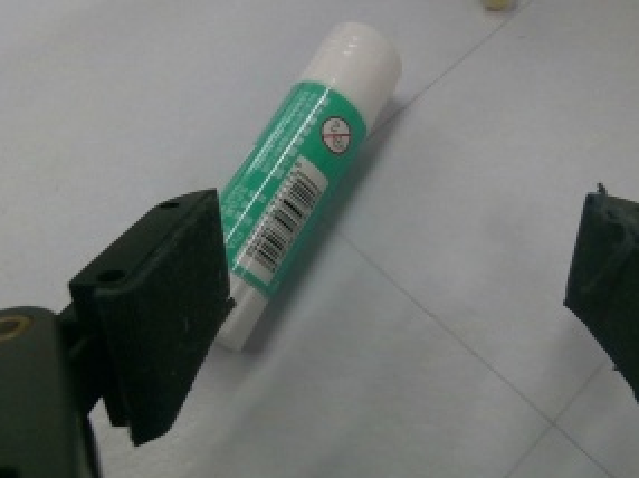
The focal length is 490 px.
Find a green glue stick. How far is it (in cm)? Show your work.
Pixel: (300, 184)
Opposite edges: (247, 156), (324, 202)
Span in the image = sqrt((324 - 247)**2 + (202 - 156)**2) = 90 px
True span ~ 2.3 cm
Depth = focal length * true span / span in the image = 490 * 2.3 / 90 = 12.5 cm
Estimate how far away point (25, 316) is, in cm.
7.1
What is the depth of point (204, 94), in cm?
16.9
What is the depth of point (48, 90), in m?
0.180
